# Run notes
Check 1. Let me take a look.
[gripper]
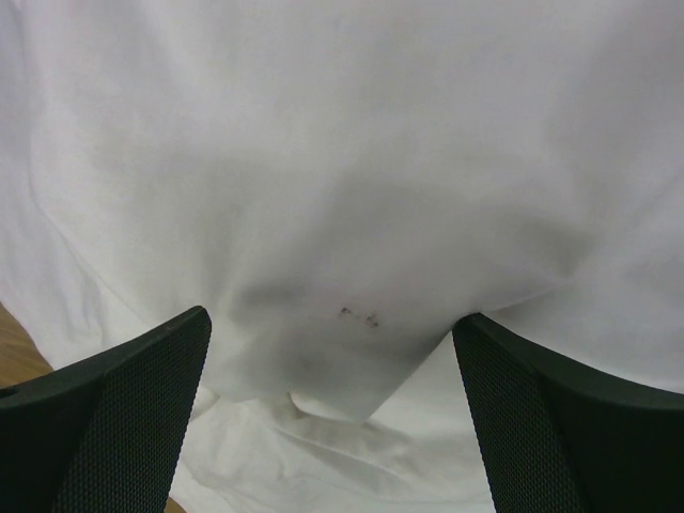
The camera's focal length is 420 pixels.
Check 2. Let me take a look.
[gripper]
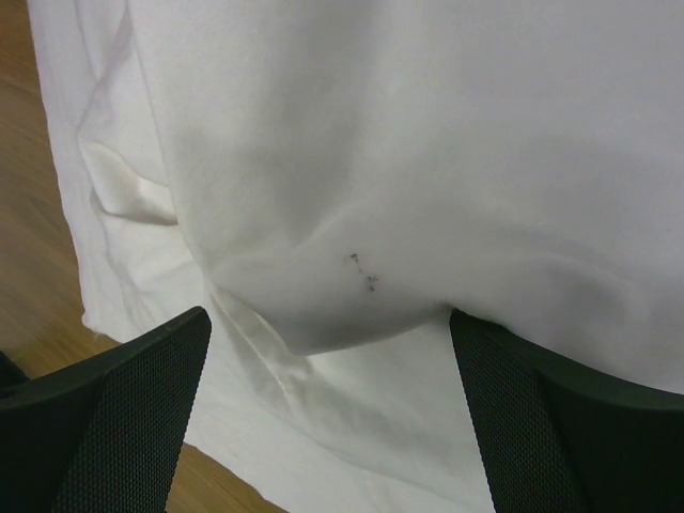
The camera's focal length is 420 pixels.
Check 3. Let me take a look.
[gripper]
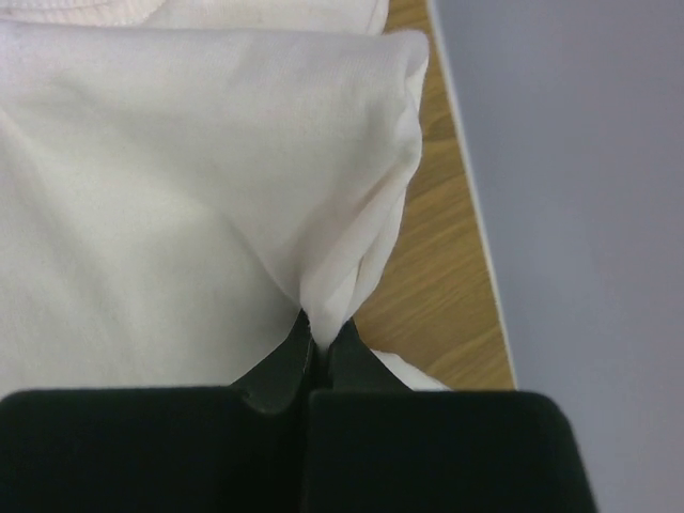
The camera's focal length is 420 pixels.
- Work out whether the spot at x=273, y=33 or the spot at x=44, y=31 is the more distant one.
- The spot at x=273, y=33.
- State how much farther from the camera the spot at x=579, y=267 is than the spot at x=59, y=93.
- 87 mm.
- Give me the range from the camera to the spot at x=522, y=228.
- 229 mm.
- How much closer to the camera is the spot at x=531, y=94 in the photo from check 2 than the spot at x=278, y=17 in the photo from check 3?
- 31 mm.
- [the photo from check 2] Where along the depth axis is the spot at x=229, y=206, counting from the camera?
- 169 mm.
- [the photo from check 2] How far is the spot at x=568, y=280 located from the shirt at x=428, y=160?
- 58 mm.
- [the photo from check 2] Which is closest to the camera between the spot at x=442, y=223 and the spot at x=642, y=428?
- The spot at x=642, y=428.
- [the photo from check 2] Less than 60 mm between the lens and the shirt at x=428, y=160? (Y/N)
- N.
